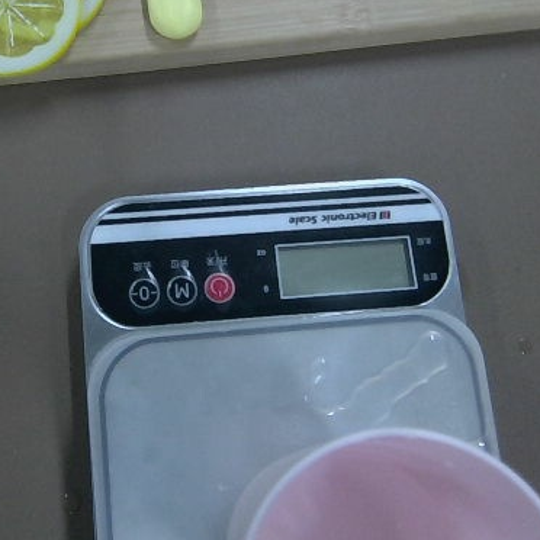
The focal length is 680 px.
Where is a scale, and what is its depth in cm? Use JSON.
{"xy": [264, 324], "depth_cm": 24.4}
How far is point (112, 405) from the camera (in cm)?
23.5
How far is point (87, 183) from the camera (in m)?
0.286
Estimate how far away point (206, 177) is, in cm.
29.0
